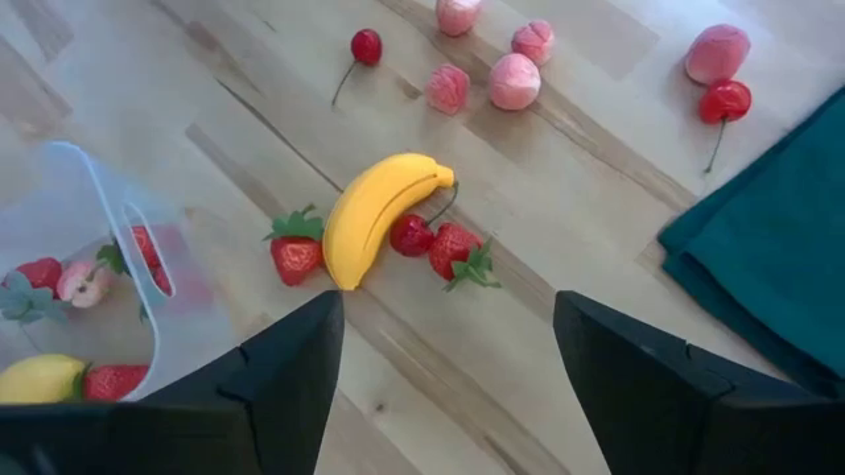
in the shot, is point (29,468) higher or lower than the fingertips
lower

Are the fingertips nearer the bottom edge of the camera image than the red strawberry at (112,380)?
no

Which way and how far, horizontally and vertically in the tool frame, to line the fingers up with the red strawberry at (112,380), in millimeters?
186 mm to the left, 105 mm down

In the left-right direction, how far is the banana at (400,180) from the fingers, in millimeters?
23 mm to the left

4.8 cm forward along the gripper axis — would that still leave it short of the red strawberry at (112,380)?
yes

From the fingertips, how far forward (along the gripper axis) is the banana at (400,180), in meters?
about 0.150 m

